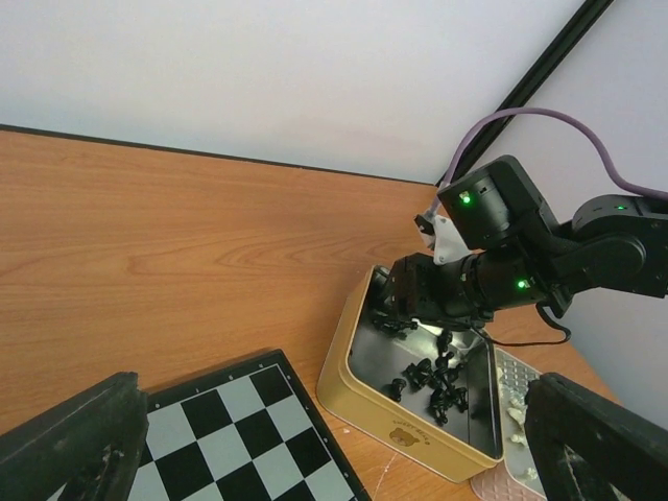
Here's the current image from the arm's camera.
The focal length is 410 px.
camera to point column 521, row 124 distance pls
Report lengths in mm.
around 856 mm
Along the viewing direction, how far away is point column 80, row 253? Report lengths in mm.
around 379 mm
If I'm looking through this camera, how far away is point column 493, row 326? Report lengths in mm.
around 638 mm
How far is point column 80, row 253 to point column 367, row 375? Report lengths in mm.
around 311 mm
